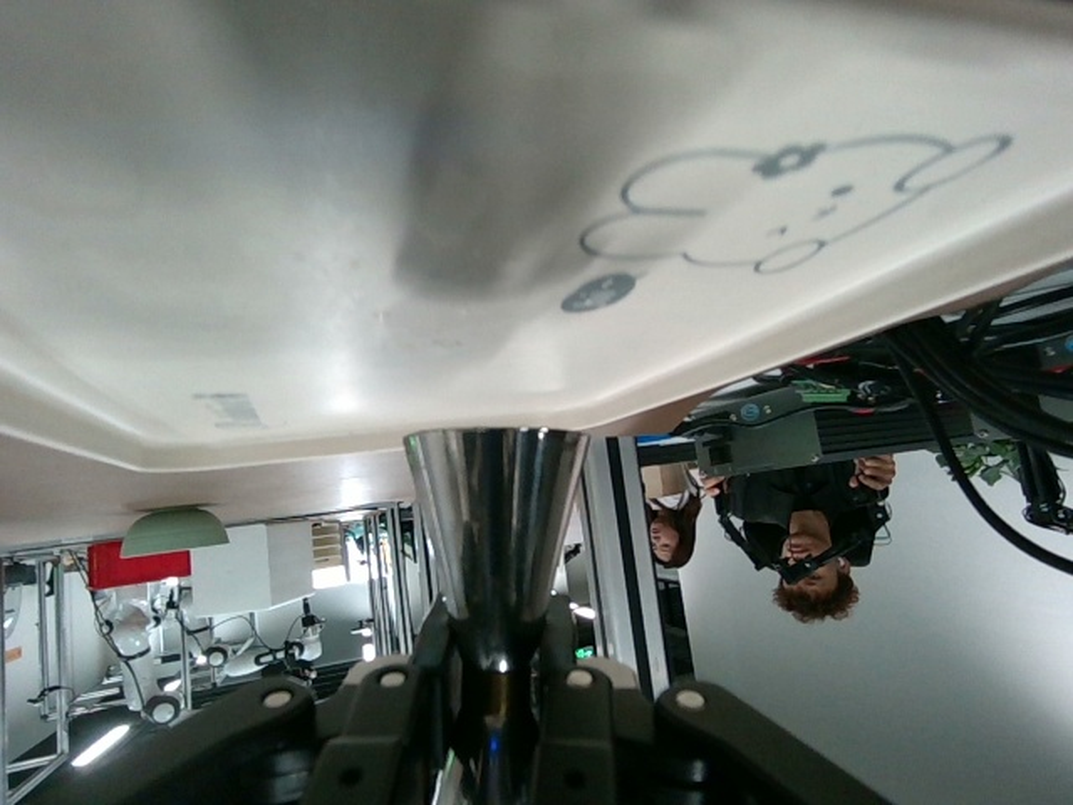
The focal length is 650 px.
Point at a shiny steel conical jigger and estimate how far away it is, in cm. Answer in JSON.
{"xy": [493, 487], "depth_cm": 12.4}
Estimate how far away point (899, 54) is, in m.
0.079
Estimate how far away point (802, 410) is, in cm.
43.2
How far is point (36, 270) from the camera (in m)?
0.103
